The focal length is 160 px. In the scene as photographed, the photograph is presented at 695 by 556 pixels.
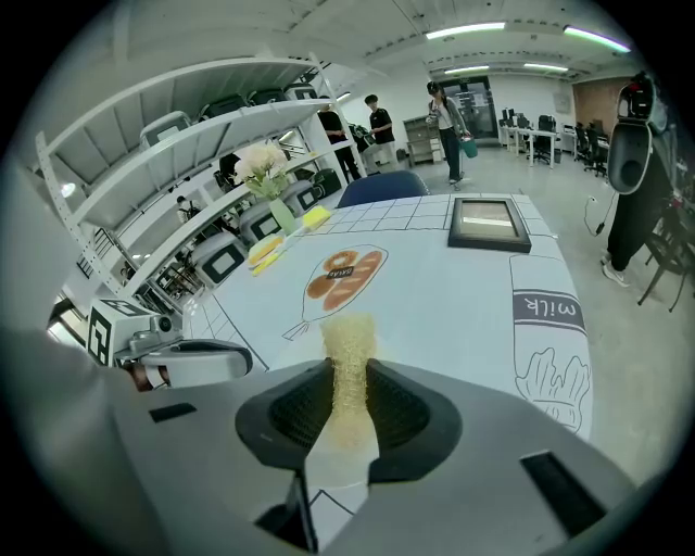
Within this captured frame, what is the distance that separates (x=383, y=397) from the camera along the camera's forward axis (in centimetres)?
8.2

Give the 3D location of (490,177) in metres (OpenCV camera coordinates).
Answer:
(2.318, -1.706, 1.973)

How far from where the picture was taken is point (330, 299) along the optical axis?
23.0 centimetres

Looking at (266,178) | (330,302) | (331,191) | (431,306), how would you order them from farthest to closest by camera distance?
1. (331,191)
2. (266,178)
3. (330,302)
4. (431,306)

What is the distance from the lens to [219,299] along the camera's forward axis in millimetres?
402

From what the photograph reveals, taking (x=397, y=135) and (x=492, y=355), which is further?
(x=397, y=135)

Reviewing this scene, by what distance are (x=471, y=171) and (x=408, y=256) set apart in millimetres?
3706

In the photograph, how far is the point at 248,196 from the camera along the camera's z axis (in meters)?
0.790

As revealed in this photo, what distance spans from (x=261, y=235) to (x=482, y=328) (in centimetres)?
119.5

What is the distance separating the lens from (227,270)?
83.5cm

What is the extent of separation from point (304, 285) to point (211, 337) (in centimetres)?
25.3

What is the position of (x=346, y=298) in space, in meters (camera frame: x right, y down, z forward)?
(-0.006, 0.025, 0.220)

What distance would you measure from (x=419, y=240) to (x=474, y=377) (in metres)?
0.204

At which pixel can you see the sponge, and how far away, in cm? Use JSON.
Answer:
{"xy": [351, 346], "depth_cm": 9.9}

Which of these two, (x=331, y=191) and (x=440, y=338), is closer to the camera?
(x=440, y=338)

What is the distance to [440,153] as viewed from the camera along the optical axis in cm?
323.9

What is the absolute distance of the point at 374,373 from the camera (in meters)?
0.094

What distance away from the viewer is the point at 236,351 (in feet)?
0.417
